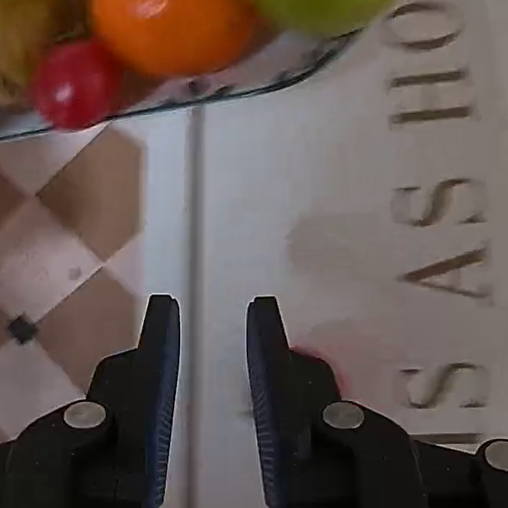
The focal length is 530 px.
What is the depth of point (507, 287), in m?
0.15
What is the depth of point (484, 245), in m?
0.15
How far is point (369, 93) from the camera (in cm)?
17.8
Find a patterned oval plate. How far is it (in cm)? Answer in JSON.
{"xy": [283, 59], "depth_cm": 17.1}
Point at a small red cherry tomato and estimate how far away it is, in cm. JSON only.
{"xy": [77, 78], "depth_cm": 16.9}
